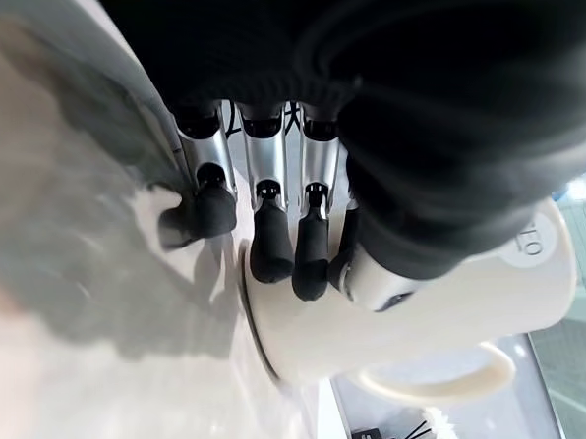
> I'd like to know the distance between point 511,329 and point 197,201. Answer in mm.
152 mm
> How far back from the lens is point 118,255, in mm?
90 mm
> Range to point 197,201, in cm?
12.1 cm
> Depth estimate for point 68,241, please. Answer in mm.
79 mm
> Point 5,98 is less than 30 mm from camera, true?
no
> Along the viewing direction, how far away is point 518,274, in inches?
5.2 in
